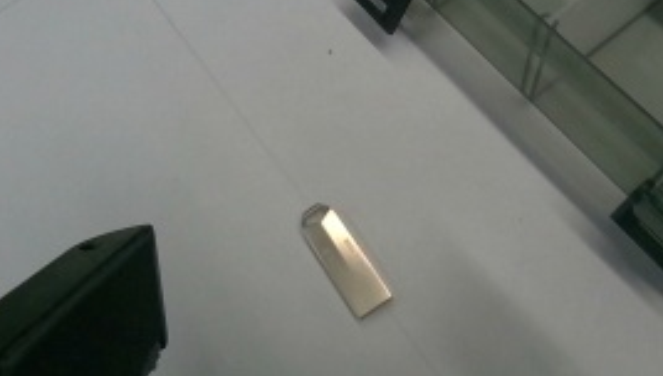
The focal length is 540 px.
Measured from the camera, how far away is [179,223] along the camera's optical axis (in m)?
0.185

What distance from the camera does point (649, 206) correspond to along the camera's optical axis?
0.424 ft

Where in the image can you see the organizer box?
(644, 70)

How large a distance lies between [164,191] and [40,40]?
0.293ft

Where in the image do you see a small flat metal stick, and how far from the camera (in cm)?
[347, 260], 16.8 cm

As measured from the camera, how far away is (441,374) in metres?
0.151

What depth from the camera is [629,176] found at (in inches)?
5.63

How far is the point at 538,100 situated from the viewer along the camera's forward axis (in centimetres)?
16.5

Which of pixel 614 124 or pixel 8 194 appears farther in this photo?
pixel 8 194

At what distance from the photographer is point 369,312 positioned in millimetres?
161

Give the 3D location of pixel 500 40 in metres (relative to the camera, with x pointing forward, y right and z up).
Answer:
(0.159, 0.051, 0.044)

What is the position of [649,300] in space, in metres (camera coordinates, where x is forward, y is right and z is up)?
(0.146, 0.091, -0.032)

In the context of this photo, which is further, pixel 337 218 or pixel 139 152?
pixel 139 152

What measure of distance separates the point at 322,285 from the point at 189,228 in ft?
0.165

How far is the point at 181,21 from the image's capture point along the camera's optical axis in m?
0.214

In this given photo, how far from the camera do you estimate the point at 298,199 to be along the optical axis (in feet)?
0.588

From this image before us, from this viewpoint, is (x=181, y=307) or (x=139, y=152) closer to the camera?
(x=181, y=307)

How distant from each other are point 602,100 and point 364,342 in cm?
9.4

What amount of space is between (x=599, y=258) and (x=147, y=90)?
16.7 centimetres
